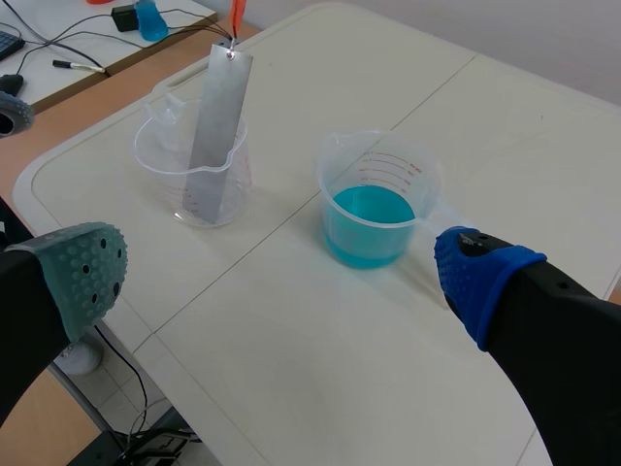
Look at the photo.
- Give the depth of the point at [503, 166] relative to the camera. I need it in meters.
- Roughly 0.395 m
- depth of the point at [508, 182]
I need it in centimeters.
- Roughly 38.3 cm
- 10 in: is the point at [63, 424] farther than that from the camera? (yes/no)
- Yes
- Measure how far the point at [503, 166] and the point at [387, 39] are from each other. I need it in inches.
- Roughly 10.5 in
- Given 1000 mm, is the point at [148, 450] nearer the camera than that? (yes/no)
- Yes
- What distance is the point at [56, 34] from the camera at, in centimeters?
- Roughly 96.8 cm
